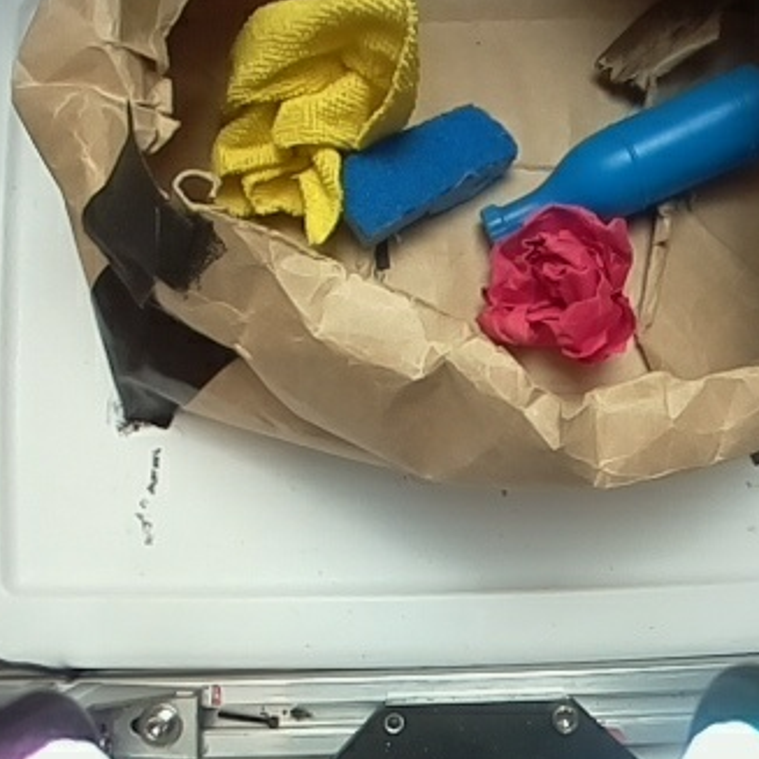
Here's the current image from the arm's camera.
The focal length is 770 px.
In this image, the depth of the white bench at (460, 548) is roughly 10.8 inches.
The camera sees the red crumpled rag at (558, 282) at a depth of 10.0 inches.
The direct distance between the white bench at (460, 548) and the blue bottle at (646, 156) works out to 6.0 inches.
Measured point to point, the red crumpled rag at (558, 282) and the yellow cloth at (307, 87) are 4.2 inches apart.
